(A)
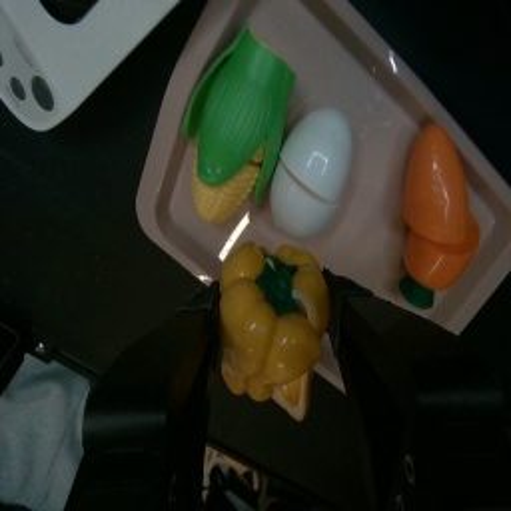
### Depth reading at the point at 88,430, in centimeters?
6.0 cm.

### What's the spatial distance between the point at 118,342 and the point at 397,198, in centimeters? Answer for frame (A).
25.4 cm.

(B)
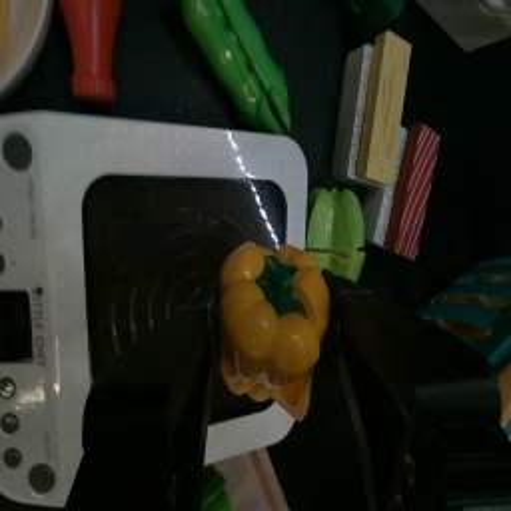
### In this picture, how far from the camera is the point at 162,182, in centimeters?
16.7 cm.

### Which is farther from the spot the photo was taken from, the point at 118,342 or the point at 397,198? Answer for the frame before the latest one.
The point at 118,342.

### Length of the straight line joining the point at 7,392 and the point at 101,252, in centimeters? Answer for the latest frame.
6.6 cm.

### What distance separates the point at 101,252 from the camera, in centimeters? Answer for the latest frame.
15.8 cm.

